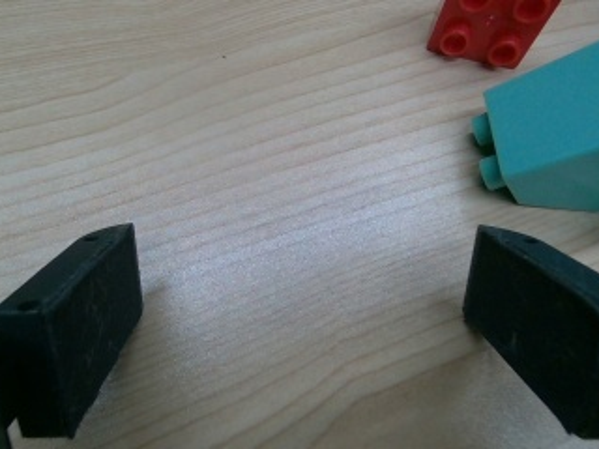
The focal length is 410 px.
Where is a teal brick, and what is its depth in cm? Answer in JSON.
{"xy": [562, 126], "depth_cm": 10.0}
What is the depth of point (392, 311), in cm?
10.1
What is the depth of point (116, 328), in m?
0.079
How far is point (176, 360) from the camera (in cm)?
9.6
